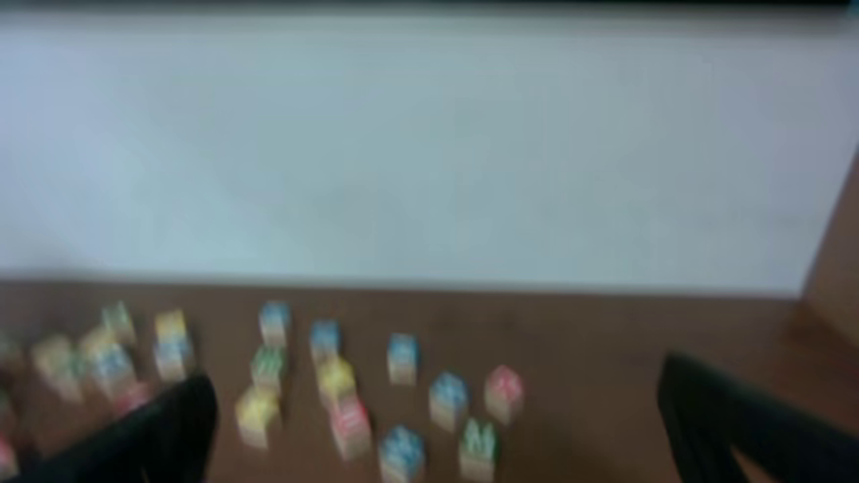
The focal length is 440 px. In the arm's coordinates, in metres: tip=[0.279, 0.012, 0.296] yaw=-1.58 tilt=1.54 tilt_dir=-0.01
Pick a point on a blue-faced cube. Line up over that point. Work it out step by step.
Blue-faced cube: pixel (400, 450)
Spot straight below the gripper: below the image
Gap right in the image ≈ -0.018 m
Gap up in the image ≈ 0.194 m
Image right, in the arm's axes = (cos(yaw), sin(yaw)) = (cos(-1.58), sin(-1.58)) = (-0.009, -1.000)
Image up, in the arm's axes = (-sin(yaw), cos(yaw)) = (1.000, -0.009)
Move = gap right · image right + gap up · image up = -0.018 · (-0.009, -1.000) + 0.194 · (1.000, -0.009) = (0.194, 0.016) m
Goal = tip + move = (0.279, 0.012) + (0.194, 0.016) = (0.473, 0.028) m
Distance to move = √(0.194² + 0.016²) = 0.195 m
Lined up to begin with (within 0.02 m)? 0.195 ≥ 0.02, so no
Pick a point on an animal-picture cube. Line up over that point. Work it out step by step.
Animal-picture cube: pixel (478, 447)
Spot straight below the gripper: below the image
Gap right in the image ≈ 0.052 m
Gap up in the image ≈ 0.199 m
Image right, in the arm's axes = (cos(yaw), sin(yaw)) = (cos(-1.58), sin(-1.58)) = (-0.009, -1.000)
Image up, in the arm's axes = (-sin(yaw), cos(yaw)) = (1.000, -0.009)
Move = gap right · image right + gap up · image up = 0.052 · (-0.009, -1.000) + 0.199 · (1.000, -0.009) = (0.199, -0.054) m
Goal = tip + move = (0.279, 0.012) + (0.199, -0.054) = (0.478, -0.042) m
Distance to move = √(0.199² + (-0.054)²) = 0.206 m
Lined up to begin with (within 0.02 m)? 0.206 ≥ 0.02, so no
